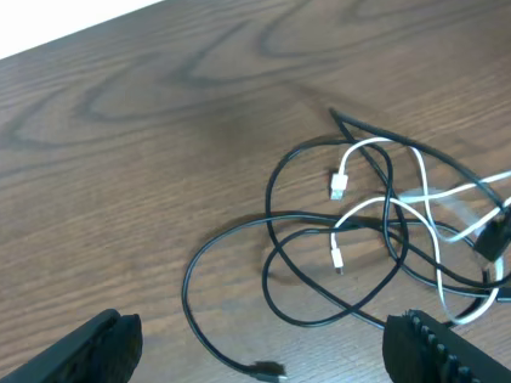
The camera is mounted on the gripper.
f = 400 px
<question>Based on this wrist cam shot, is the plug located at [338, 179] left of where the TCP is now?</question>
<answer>No.</answer>
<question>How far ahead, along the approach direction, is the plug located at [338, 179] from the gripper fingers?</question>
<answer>Along where the gripper points, the separation between its tips and the plug located at [338, 179] is 28.5 centimetres.</answer>
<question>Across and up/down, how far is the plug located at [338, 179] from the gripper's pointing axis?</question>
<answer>Aligning the claw with the plug located at [338, 179] in the gripper's own frame takes 7.3 centimetres to the right and 8.6 centimetres down.</answer>
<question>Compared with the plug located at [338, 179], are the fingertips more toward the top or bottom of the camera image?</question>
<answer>The fingertips are nearer the bottom of the camera image than the plug located at [338, 179].</answer>
